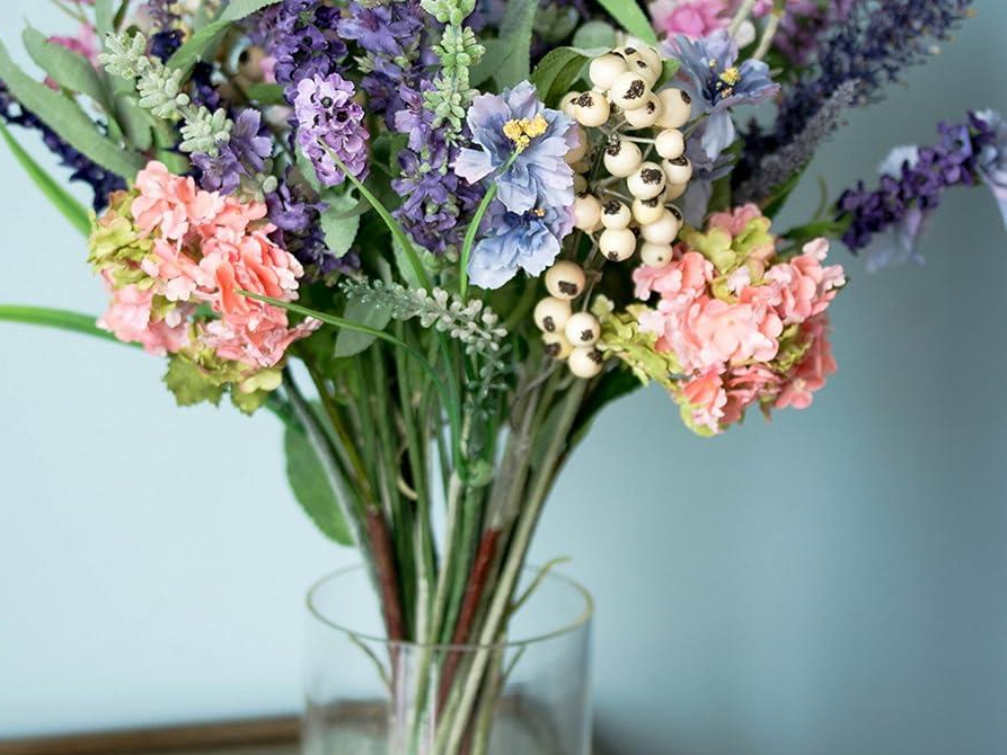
Q1. the depth at the blue delphinium flower located at column 519, row 149? I need it in m. Number only.
A1. 1.025

Q2. Okay, the spot at pixel column 232, row 500 versus the white berry cluster located at column 618, row 191: which one's closer to the camera?
A2. white berry cluster located at column 618, row 191

Q3. Please report the distance between the lens and the green leaf located at column 45, row 98. I need it in m. Number only.
A3. 1.139

Q4. Find which of the spot at pixel column 141, row 567 and the coral pink flower cluster located at column 742, row 322 lies farther from the camera.
A4. spot at pixel column 141, row 567

Q5. What's the depth of the purple flower cluster located at column 42, row 129 in this frame? I need it in m. Number only.
A5. 1.168

Q6. i need the depth for the spot at pixel column 524, row 318
I need it in m. Number only.
A6. 1.162

